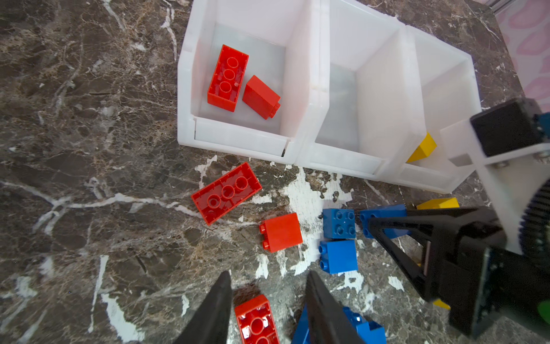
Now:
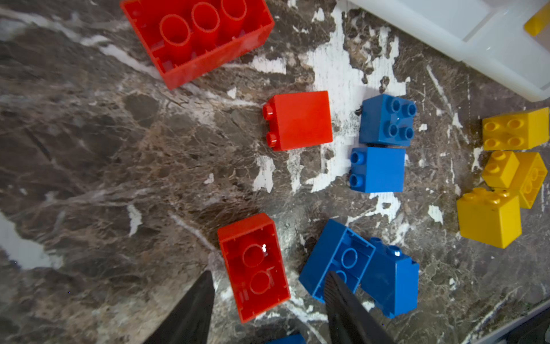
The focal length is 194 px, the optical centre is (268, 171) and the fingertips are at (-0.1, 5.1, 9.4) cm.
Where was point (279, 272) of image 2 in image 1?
[275, 338]
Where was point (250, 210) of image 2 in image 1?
[254, 292]
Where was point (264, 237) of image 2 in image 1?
[263, 312]
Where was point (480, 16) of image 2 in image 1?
[377, 163]
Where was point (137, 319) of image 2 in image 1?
out of view
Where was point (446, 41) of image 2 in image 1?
[363, 175]
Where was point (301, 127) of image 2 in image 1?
[282, 236]
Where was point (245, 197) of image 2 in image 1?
[251, 283]
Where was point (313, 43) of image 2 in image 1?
[286, 181]
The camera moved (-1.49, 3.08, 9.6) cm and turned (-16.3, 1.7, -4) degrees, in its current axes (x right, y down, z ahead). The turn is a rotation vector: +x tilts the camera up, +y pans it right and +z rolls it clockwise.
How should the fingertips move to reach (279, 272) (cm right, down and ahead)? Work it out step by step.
In image 1: (275, 338)
Lens distortion: small
Corrected for the turn = (275, 338) rotated by (16.3, -1.7, 4) degrees = (261, 259)
Shift in x = 261 - 279 = -18 px
Pixels from centre = 261 - 268 = -7 px
Depth = (focal length * move right - pixels from centre * move ahead) / shift = (194 * (-1.49) - (-7) * 9.6) / (-18) = (-289.06 - (-67.2)) / (-18) = -221.86 / (-18) = 12.3 cm
Right of the camera ≈ 0.7 cm
Down from the camera ≈ 6.0 cm
From the fingertips = (right, down, depth) - fingertips = (0.7, 6.0, 12.3) - (-0.1, 5.1, 9.4) = (0.8, 0.9, 2.9) cm
Would closing now pinch that exact spot? no
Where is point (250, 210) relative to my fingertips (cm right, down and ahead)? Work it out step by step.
In image 1: (254, 292)
Lens distortion: small, but non-square pixels can throw off triangulation
Depth ≈ 13.1 cm
Right of the camera = (x - centre x) * depth / focal length = (250 - 268) * 13.1 / 194 = -1.2 cm
Down from the camera = (y - centre y) * depth / focal length = (210 - 171) * 13.1 / 194 = 2.6 cm
From the fingertips = (right, down, depth) - fingertips = (-1.2, 2.6, 13.1) - (-0.1, 5.1, 9.4) = (-1.1, -2.5, 3.7) cm
Would closing now pinch that exact spot? no
